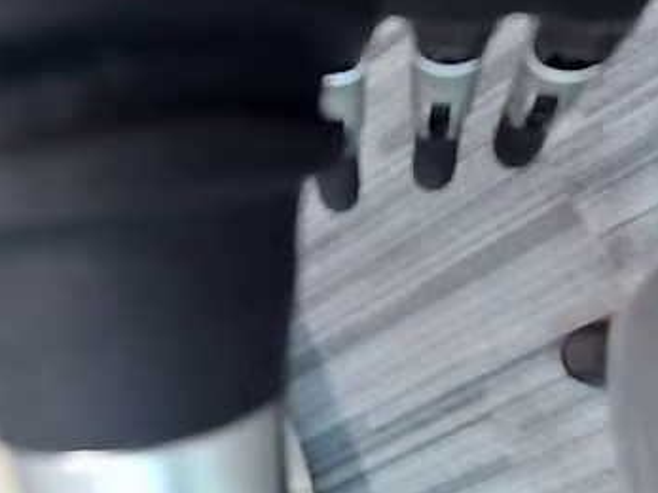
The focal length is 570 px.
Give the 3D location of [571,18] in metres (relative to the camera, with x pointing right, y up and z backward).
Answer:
(0.036, 0.033, -0.087)

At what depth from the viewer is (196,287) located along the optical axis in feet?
0.184

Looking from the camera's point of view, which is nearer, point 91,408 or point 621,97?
point 91,408

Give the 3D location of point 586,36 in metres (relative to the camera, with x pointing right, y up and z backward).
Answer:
(0.046, 0.037, -0.105)

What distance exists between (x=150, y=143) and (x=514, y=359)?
58.1 cm

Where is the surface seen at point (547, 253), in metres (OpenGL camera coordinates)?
(0.227, -0.007, -0.593)

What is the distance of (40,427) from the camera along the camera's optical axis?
58 mm

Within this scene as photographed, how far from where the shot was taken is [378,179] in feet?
2.346

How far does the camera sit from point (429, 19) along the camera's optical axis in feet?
0.286

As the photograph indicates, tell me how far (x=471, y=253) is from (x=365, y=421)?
8.84 inches

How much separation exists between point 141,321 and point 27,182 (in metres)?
0.016

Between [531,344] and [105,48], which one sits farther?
[531,344]

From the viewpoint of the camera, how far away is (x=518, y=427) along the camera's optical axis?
0.558 m

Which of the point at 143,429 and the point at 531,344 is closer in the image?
the point at 143,429

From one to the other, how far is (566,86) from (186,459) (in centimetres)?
11.6

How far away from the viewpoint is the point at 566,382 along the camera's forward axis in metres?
0.550

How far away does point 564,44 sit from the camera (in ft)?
0.361

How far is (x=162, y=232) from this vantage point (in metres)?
0.053

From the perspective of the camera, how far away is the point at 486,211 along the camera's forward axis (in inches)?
25.07

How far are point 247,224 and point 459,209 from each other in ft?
2.025
